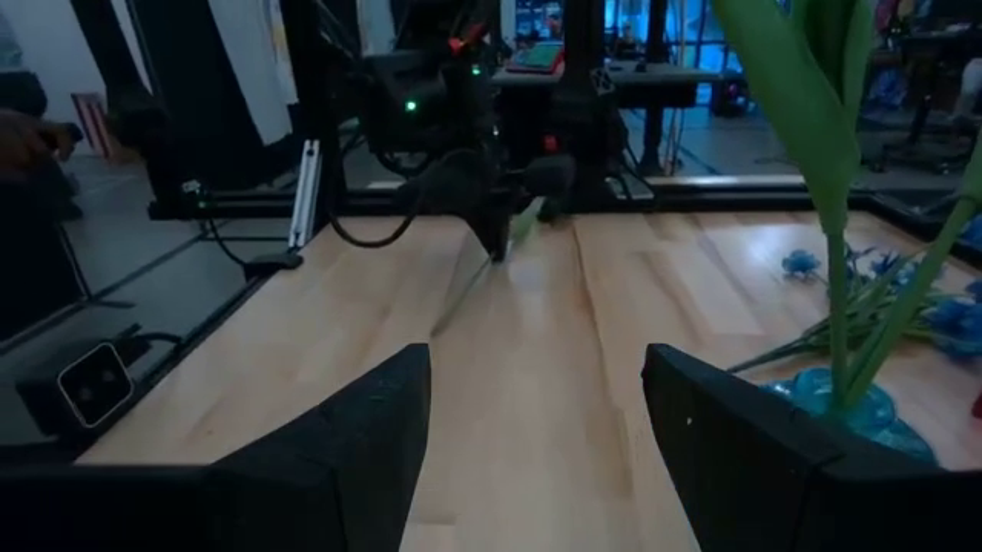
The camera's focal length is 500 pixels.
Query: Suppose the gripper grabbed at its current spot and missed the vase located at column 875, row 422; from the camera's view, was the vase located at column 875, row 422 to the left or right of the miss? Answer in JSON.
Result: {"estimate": "right"}
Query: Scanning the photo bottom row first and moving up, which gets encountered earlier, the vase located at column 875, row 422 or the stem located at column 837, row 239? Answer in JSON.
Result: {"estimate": "the vase"}
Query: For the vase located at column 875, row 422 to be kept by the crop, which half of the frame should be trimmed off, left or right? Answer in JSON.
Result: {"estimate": "left"}
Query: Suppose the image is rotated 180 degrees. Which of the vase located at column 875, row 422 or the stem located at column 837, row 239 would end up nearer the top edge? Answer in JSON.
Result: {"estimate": "the vase"}
